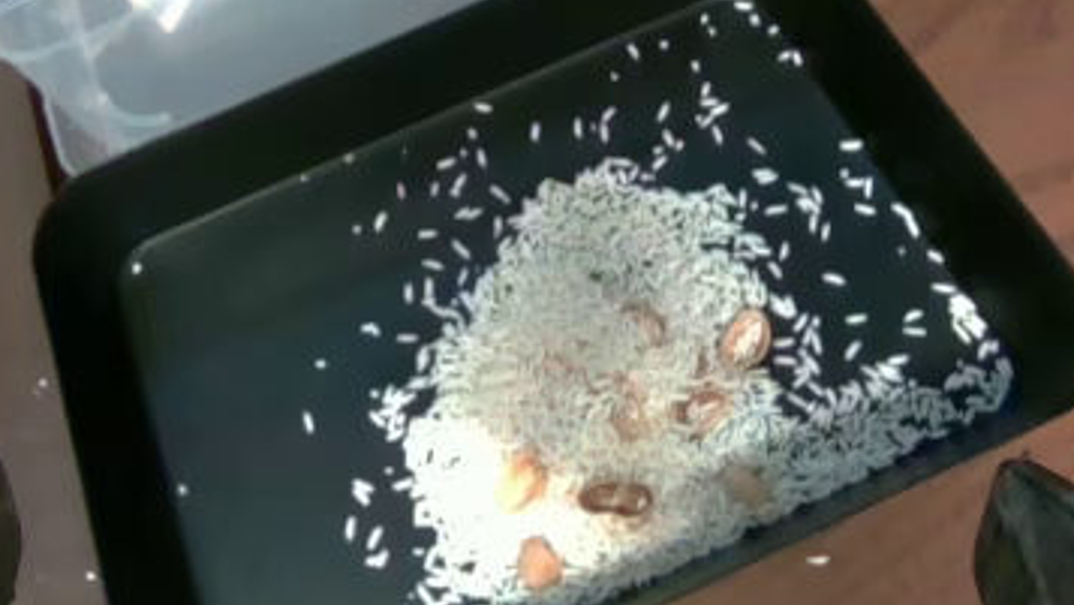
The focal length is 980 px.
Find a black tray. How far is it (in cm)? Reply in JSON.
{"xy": [230, 206], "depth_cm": 33.7}
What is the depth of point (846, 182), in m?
0.312
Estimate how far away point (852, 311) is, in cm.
29.4
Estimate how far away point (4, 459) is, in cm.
31.0
